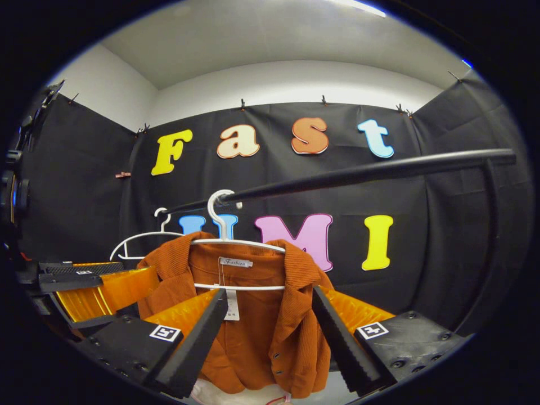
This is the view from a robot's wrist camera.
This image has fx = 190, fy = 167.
Prompt: Based on this photo, what's the distance between the point at (380,90) and the point at (220,127)? Report lengths in centimeters.
Response: 178.1 cm

Prompt: Tell me how far into the scene the point at (380,90) sits, measured from the camera. Report lengths in centimeters.
Response: 128.2 cm

Prompt: Give me the depth of the point at (220,127). Report lengths in centimeters.
Response: 90.1 cm

